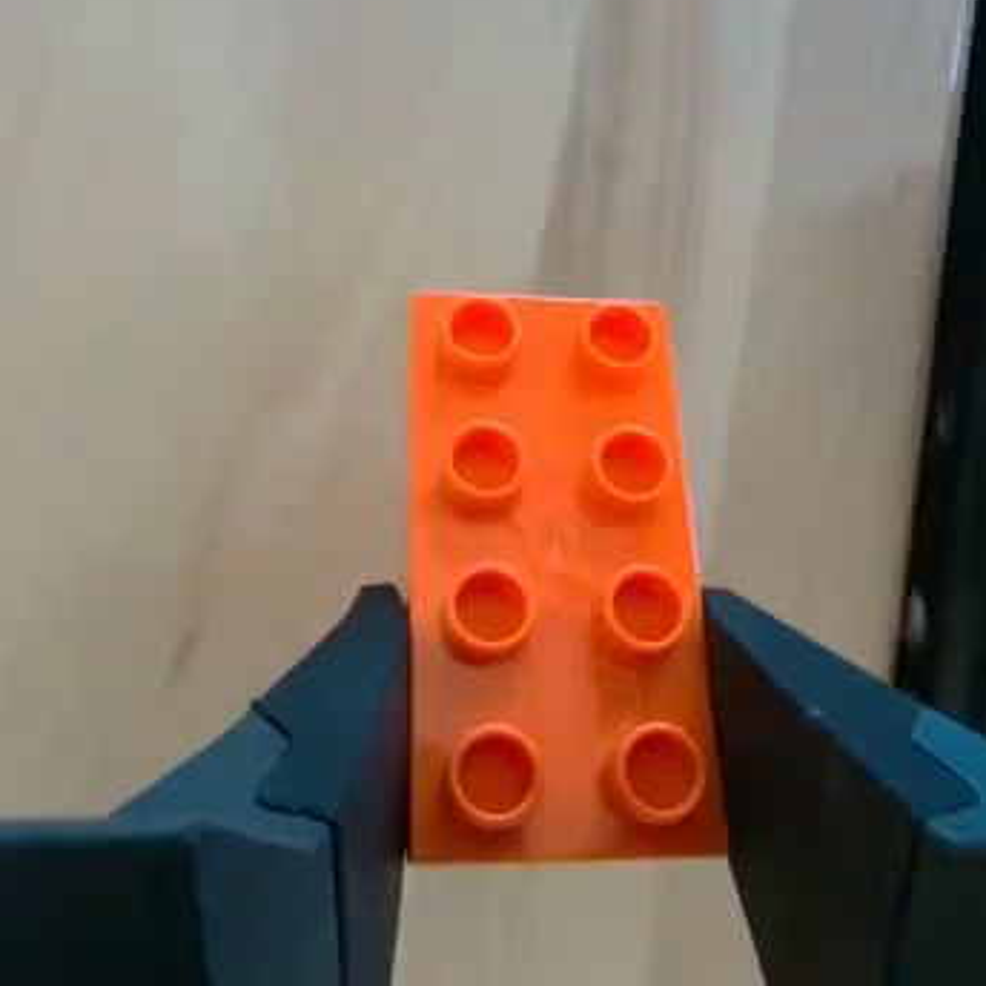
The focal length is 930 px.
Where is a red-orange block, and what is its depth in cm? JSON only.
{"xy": [557, 672], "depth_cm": 9.4}
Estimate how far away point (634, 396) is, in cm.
10.7
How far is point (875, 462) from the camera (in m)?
0.21
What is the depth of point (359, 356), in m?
0.18
